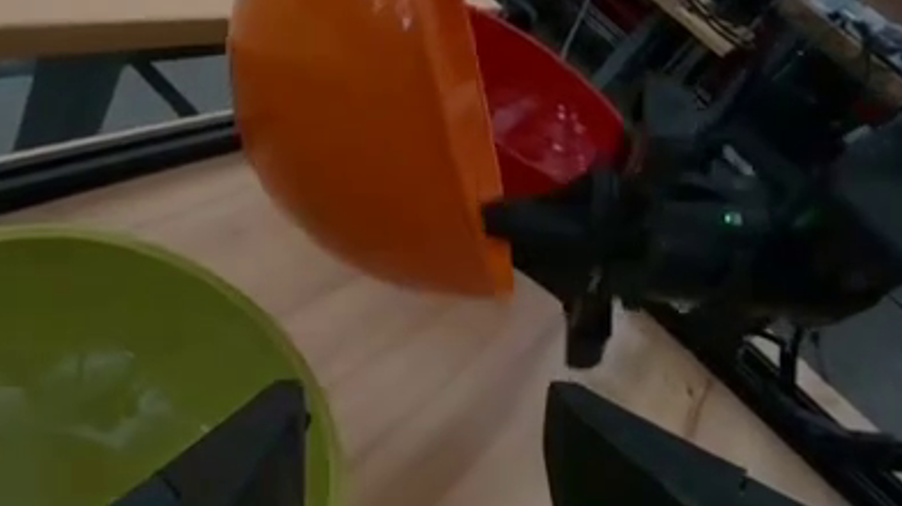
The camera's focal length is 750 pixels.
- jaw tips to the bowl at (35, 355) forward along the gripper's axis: 190 mm
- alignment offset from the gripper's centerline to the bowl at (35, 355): Left by 153 mm / down by 77 mm
